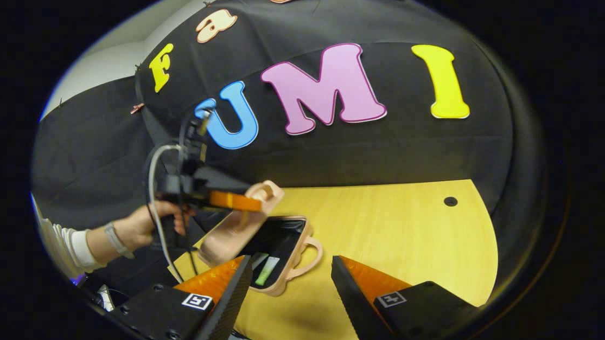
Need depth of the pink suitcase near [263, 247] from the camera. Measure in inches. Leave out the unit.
21.4
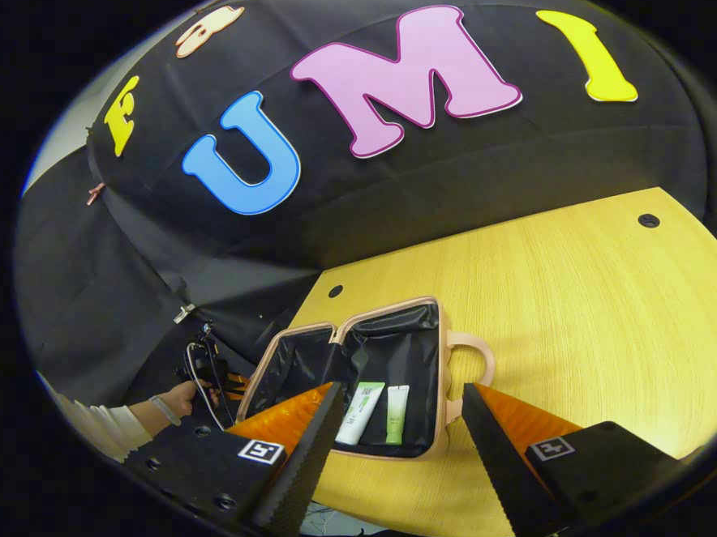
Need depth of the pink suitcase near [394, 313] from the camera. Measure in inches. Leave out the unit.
19.4
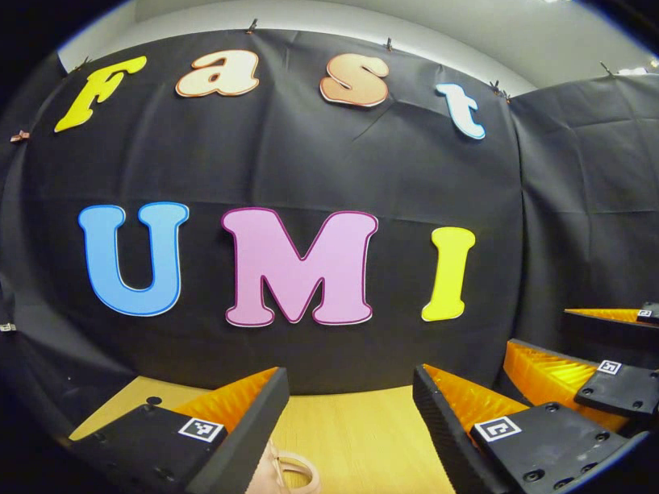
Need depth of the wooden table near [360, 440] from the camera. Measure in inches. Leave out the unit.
18.8
